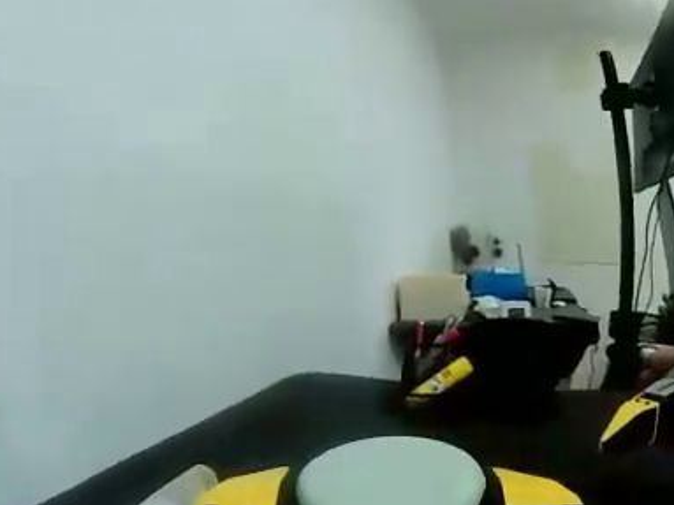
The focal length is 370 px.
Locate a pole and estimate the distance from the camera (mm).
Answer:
(625,185), 616 mm

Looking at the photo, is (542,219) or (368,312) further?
(542,219)

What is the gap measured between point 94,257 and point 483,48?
241.5 cm

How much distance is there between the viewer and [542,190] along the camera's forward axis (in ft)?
6.364

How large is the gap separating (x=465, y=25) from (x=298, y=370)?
2.301 metres

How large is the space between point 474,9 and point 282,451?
95.15 inches

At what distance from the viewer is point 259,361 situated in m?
0.653

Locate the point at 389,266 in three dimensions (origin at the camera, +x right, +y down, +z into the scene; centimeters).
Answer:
(17.1, 4.5, 121.1)

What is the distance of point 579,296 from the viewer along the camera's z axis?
1.870 metres

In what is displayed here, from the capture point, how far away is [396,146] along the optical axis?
4.296 feet

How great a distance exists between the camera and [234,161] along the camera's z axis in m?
0.625

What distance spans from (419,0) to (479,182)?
1165 mm

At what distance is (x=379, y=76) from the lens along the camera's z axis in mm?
1202

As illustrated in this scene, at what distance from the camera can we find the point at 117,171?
1.394 ft

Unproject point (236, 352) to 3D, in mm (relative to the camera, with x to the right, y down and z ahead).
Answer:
(-174, 165, 606)

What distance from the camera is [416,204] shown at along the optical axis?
146.4 centimetres

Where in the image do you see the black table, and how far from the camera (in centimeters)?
(338, 405), 55.6 centimeters

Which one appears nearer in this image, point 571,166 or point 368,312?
point 368,312

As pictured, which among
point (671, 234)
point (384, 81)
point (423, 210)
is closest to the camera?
point (671, 234)
